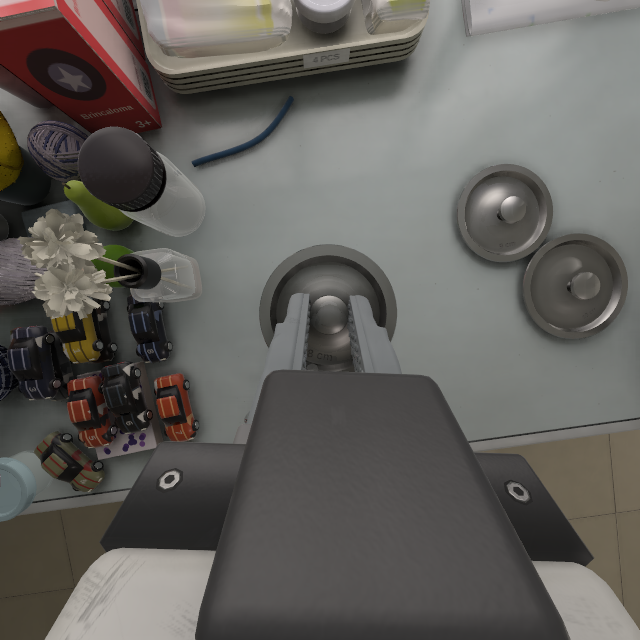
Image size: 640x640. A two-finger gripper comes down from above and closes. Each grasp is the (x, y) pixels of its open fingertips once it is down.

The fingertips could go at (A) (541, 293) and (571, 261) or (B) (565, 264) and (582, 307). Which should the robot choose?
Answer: B

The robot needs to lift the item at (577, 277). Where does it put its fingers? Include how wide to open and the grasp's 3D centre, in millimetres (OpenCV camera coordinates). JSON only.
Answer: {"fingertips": [[573, 261], [574, 310]], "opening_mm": 48, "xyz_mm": [251, -33, 278]}

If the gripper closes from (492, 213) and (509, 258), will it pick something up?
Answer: No

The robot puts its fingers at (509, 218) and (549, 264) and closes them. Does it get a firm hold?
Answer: No

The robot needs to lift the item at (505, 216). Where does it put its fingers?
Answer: [[494, 191], [513, 235]]

